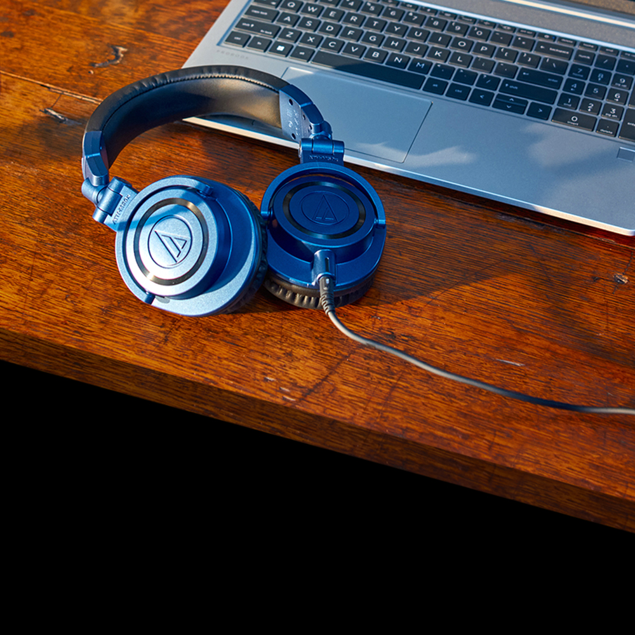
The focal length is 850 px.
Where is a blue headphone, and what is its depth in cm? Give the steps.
Position in the image: (216, 218)
Edge pixels: (84, 142), (379, 259)
Apparent size = √((379 − 84)² + (259 − 142)²) = 317 px
Physical size ≈ 19.3 cm
Depth = focal length × physical size / apparent size = 850 × 19.3 / 317 = 51.8 cm
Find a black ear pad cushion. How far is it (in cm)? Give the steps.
Position in the image: (261, 265)
Edge pixels: (246, 303), (257, 208)
Apparent size = √((257 − 246)² + (303 − 208)²) = 96 px
Physical size ≈ 5.8 cm
Depth = focal length × physical size / apparent size = 850 × 5.8 / 96 = 51.4 cm
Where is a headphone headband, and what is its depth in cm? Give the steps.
Position in the image: (194, 102)
Edge pixels: (86, 127), (305, 94)
Apparent size = √((305 − 86)² + (127 − 94)²) = 221 px
Physical size ≈ 14.7 cm
Depth = focal length × physical size / apparent size = 850 × 14.7 / 221 = 56.5 cm
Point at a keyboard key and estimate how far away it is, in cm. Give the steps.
Position in the image: (369, 70)
Edge pixels: (313, 57), (422, 82)
Apparent size = √((422 − 313)² + (82 − 57)²) = 112 px
Physical size ≈ 8.6 cm
Depth = focal length × physical size / apparent size = 850 × 8.6 / 112 = 65.3 cm
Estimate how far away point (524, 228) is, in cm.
59.7
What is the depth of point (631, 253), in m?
0.589
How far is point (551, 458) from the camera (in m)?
0.506
